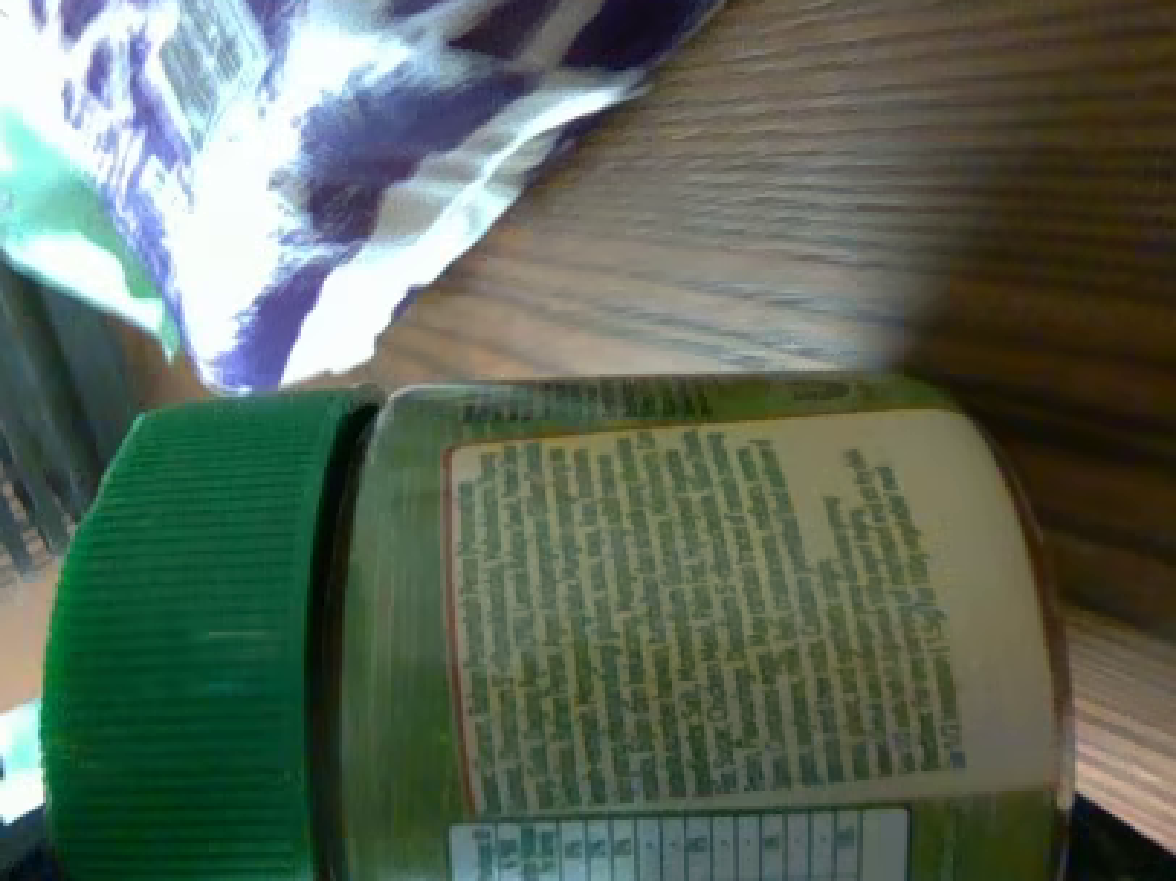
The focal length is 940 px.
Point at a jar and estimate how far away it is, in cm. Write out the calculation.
Pixel: (557, 682)
Edges: (44, 689), (1064, 684)
Size in the image = sqrt((1064 - 44)^2 + (689 - 684)^2) = 1020 px
Actual size: about 8.1 cm
Depth = focal length * actual size / size in the image = 940 * 8.1 / 1020 = 7.5 cm
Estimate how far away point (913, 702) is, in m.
0.073
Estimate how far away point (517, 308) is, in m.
0.186
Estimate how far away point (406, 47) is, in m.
0.095
